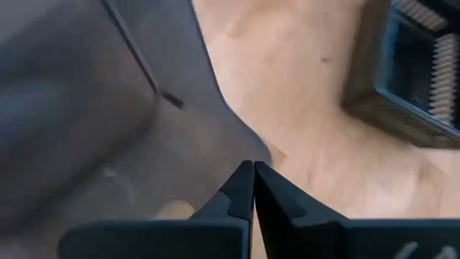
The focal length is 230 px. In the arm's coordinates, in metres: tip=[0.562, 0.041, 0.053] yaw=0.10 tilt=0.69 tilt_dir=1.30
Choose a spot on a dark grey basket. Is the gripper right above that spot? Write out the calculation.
Dark grey basket: at (215, 155)
Spot straight below the gripper: (225, 180)
Offset right in the picture ≈ -0.007 m
Offset up in the picture ≈ 0.017 m
Picture right, in the arm's axes = (cos(yaw), sin(yaw)) = (cos(0.10), sin(0.10)) = (0.995, 0.100)
Picture up, in the arm's axes = (-sin(yaw), cos(yaw)) = (-0.100, 0.995)
Move = offset right × picture right + offset up × picture up = -0.007 × (0.995, 0.100) + 0.017 × (-0.100, 0.995) = (-0.009, 0.016) m
New position = tip + move = (0.562, 0.041) + (-0.009, 0.016) = (0.553, 0.057) m
Distance to move = √((-0.009)² + 0.016²) = 0.018 m
Lined up (within 0.02 m)? 0.018 < 0.02, so yes
